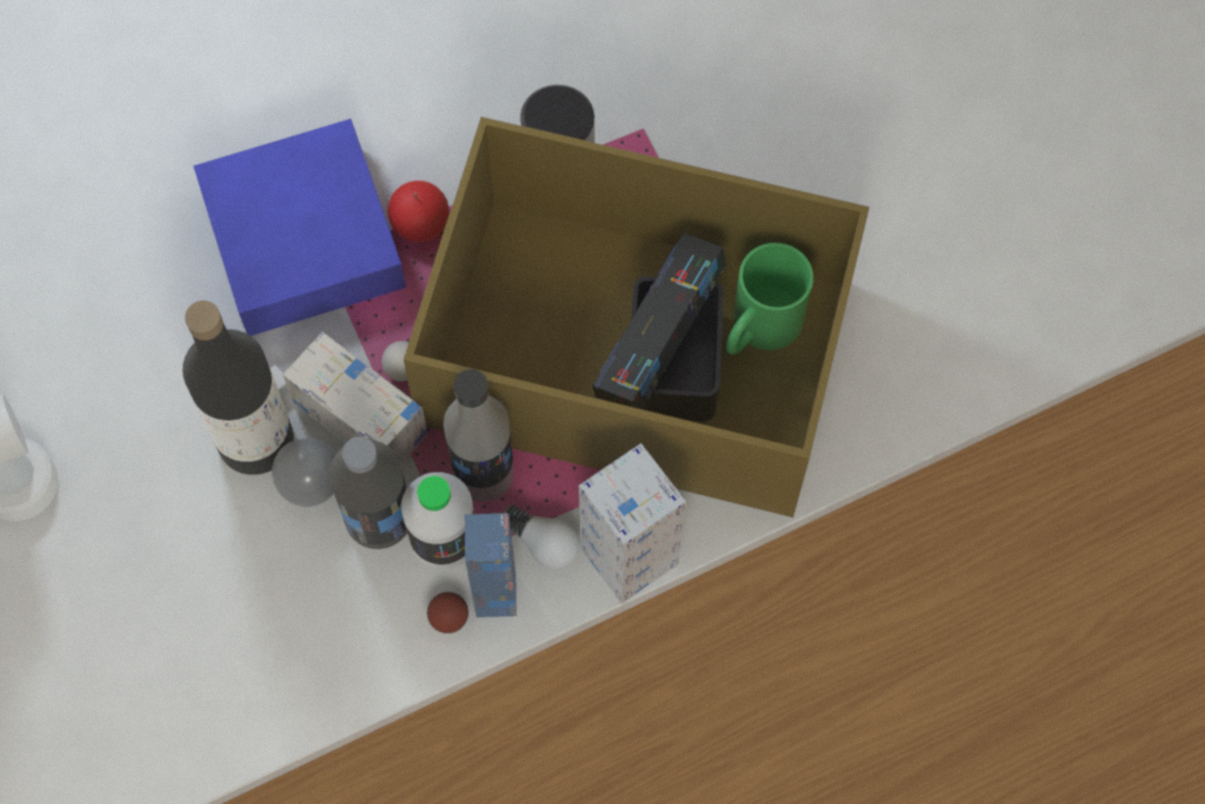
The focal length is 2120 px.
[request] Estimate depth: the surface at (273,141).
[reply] 2.15 m
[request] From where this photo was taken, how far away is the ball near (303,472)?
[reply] 2.01 m
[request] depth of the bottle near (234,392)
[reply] 1.90 m
